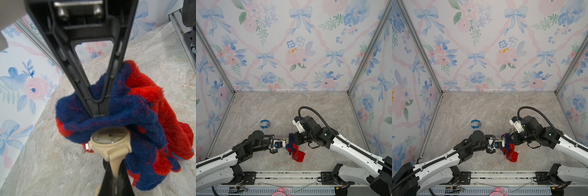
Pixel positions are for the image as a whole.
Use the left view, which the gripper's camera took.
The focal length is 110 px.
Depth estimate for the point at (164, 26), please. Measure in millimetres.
431 millimetres.
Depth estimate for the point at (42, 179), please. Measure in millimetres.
367 millimetres.
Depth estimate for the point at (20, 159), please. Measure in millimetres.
510 millimetres.
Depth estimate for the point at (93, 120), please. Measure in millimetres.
79 millimetres.
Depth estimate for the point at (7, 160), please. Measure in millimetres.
539 millimetres.
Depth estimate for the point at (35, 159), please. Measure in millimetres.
448 millimetres.
